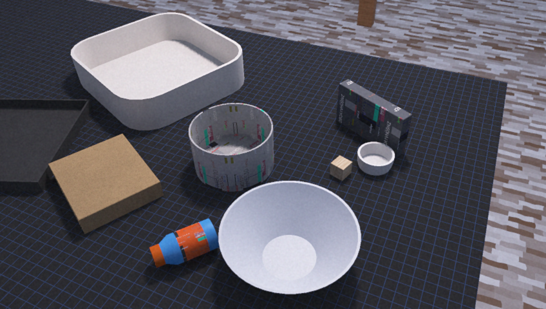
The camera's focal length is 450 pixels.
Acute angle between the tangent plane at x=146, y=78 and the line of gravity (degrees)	90
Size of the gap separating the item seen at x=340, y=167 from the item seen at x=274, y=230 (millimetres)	91
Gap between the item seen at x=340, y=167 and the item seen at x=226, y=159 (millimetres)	98
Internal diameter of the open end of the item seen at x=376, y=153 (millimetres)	55
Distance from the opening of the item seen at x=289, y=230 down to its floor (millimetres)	58
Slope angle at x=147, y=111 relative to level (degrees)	90
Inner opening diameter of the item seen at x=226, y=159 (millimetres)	134
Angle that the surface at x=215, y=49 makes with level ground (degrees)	90
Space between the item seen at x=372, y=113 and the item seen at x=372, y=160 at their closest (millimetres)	9
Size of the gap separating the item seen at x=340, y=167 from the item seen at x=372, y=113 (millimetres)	86
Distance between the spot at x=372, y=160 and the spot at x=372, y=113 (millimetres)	83
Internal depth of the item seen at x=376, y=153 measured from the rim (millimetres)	22
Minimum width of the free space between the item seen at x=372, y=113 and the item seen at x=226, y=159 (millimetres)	155
